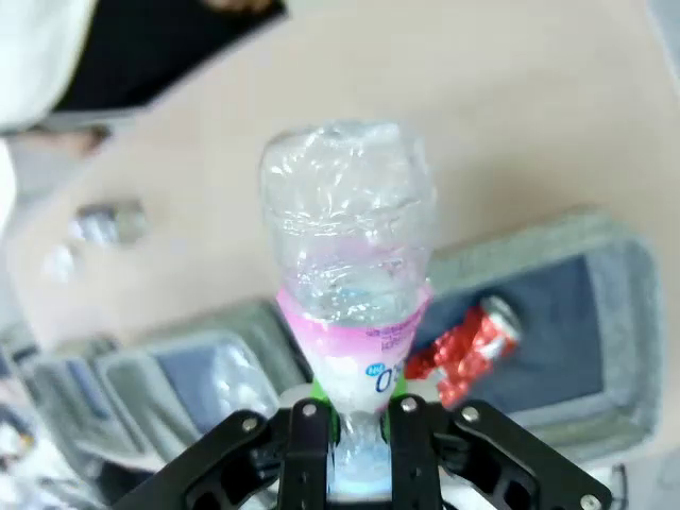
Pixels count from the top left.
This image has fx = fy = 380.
**Question:** Using depth, how far is the bottle located at (351, 266) from point (257, 381)?
**Answer:** 37.4 centimetres

**Question:** Estimate the real-world distance between point (321, 412) and point (645, 227).
**Answer:** 34.4 centimetres

**Question:** what depth is point (494, 54) at
**Answer:** 28.3 centimetres

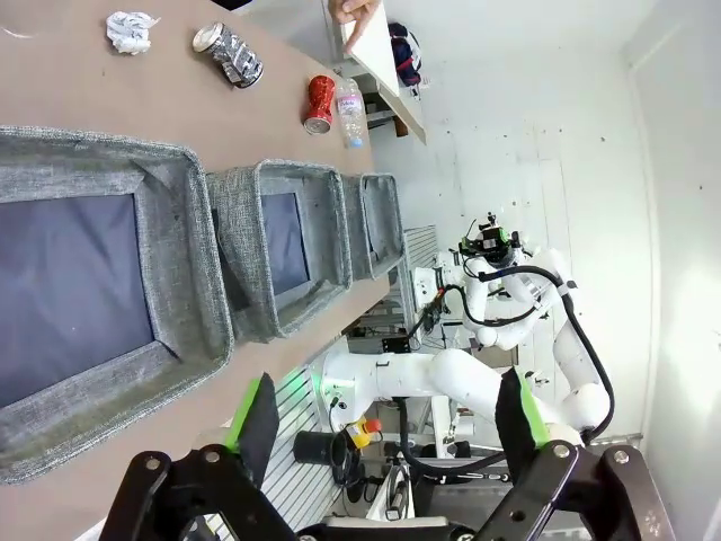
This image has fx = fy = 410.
**Question:** Using depth, how far is the basket located at (181, 249) from point (455, 191)?
**Answer:** 341.7 centimetres

**Question:** Estimate the real-world distance between point (669, 118) and point (156, 433).
**Answer:** 355.0 centimetres

**Question:** what depth is the basket located at (181, 249) at
**Answer:** 40.5 centimetres

